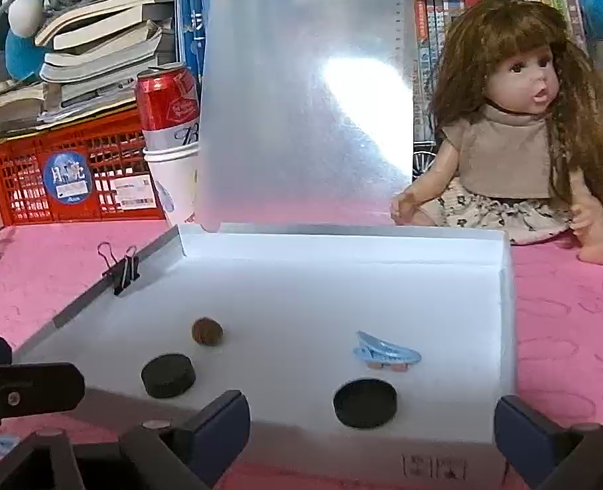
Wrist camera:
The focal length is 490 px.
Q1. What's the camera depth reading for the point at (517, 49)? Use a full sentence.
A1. In this image, the depth of the point at (517, 49) is roughly 34.9 cm.

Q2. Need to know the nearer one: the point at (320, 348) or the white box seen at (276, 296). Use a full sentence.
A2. Of the two, the point at (320, 348) and the white box seen at (276, 296), the one nearest the camera is the point at (320, 348).

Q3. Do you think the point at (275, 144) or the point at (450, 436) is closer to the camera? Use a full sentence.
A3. Looking at the point at (275, 144) and the point at (450, 436), the camera sits closer to the point at (450, 436).

